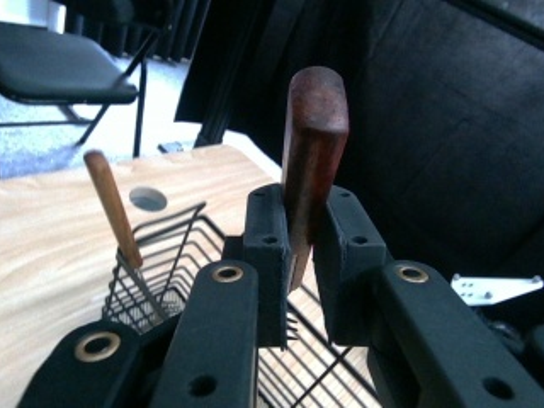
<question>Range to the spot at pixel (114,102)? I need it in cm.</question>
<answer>106.7 centimeters or so.</answer>
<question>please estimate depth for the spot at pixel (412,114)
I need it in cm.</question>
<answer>The spot at pixel (412,114) sits about 123.2 centimeters away.</answer>
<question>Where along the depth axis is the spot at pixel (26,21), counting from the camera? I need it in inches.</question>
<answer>Roughly 60.9 inches from the viewpoint.</answer>
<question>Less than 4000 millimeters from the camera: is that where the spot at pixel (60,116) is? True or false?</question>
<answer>True</answer>
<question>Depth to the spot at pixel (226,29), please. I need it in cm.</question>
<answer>It's roughly 139.4 centimeters from the lens.</answer>
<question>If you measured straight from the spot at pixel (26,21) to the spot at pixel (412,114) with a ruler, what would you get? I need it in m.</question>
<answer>1.627 meters</answer>
